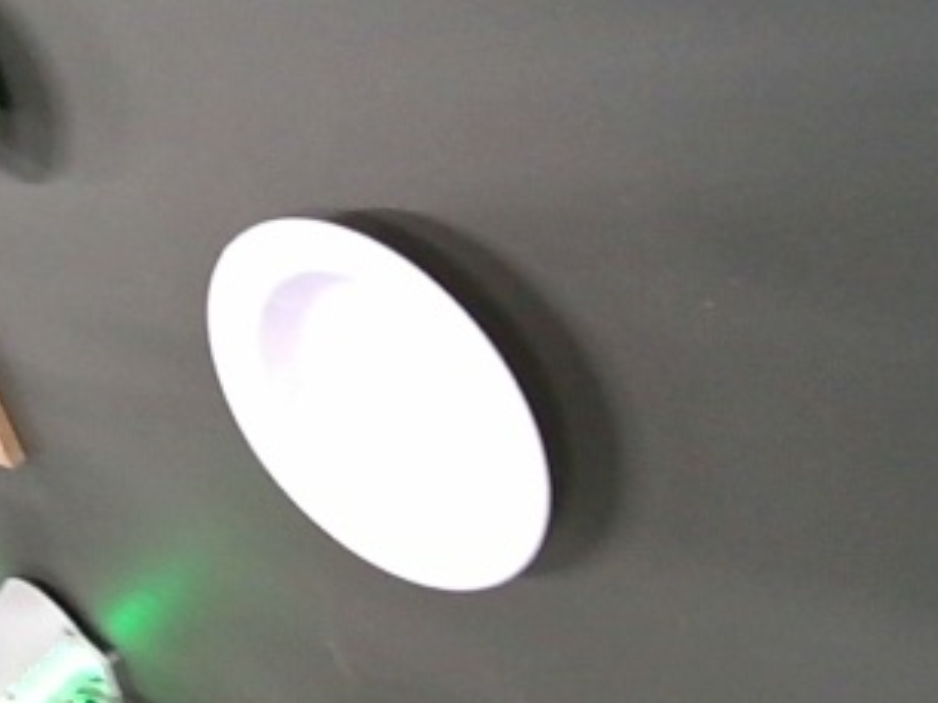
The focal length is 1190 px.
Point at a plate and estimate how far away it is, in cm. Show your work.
Location: (368, 389)
Endpoints: (235, 238), (520, 570)
Span in the image = √((520 − 235)² + (570 − 238)²) = 438 px
True span ≈ 21.9 cm
Depth = focal length × true span / span in the image = 1190 × 21.9 / 438 = 59.5 cm
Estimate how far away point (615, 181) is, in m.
0.476
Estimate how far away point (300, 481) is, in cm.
67.9
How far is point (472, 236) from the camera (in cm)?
54.3
